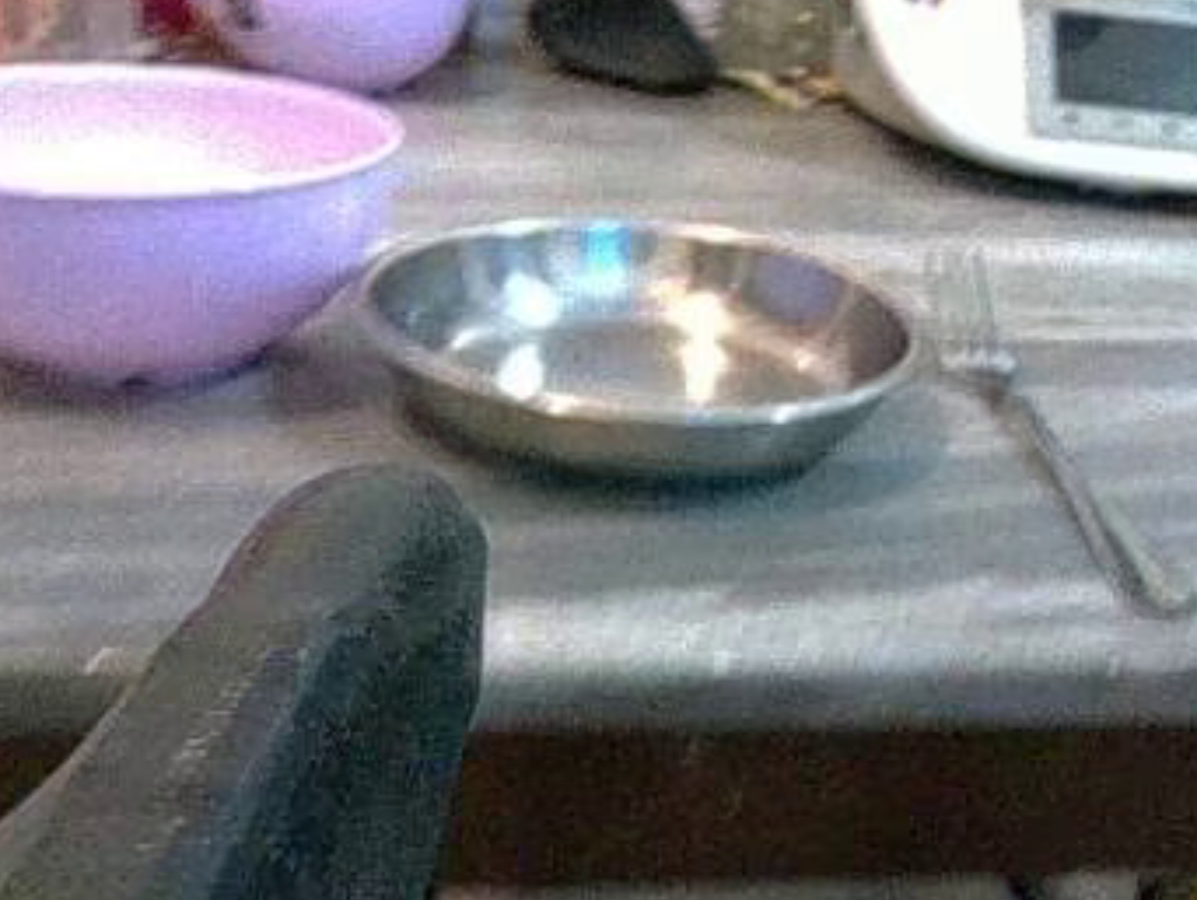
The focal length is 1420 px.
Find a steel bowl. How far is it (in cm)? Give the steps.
Pixel: (600, 348)
Endpoints: (376, 350), (915, 350)
Size in the image = 915 − 376 = 539 px
Real size ≈ 14.5 cm
Distance = focal length × real size ÷ size in the image = 1420 × 14.5 ÷ 539 = 38.2 cm
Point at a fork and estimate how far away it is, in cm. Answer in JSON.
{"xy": [974, 355], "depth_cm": 45.8}
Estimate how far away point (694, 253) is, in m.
0.43
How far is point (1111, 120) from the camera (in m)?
0.67
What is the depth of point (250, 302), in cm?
35.1
